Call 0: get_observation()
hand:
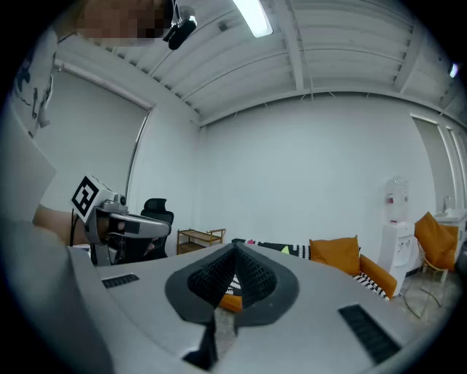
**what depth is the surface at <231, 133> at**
Approximately 1.80 meters.

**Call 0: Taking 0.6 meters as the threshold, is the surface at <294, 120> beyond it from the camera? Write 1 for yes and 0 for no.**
1

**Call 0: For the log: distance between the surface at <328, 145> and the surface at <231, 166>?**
Approximately 1.36 meters.

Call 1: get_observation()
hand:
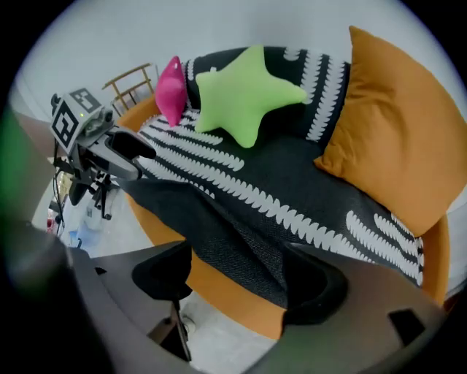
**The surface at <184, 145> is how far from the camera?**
Approximately 0.37 meters.

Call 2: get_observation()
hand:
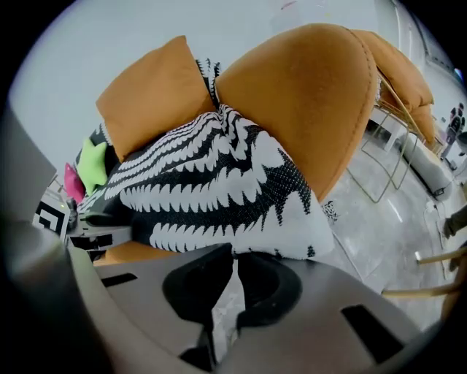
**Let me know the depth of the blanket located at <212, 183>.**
Approximately 0.14 meters.

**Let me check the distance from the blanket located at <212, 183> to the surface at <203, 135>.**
Approximately 0.11 meters.

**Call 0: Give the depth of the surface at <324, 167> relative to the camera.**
Approximately 1.07 meters.

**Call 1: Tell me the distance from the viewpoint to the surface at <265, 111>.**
Approximately 0.28 meters.

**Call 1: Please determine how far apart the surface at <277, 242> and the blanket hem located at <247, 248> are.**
Approximately 0.06 meters.

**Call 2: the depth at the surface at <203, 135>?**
Approximately 0.19 meters.

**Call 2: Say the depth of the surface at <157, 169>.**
Approximately 0.23 meters.

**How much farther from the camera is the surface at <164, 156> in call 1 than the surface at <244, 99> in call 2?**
0.23 meters.

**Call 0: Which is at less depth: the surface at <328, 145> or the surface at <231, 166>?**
The surface at <328, 145>.

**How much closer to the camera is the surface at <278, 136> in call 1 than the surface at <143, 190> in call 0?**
0.85 meters.

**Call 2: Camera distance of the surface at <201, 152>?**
Approximately 0.19 meters.

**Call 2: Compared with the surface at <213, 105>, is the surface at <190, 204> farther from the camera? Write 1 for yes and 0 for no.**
0

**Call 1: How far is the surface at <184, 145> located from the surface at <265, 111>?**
Approximately 0.30 meters.

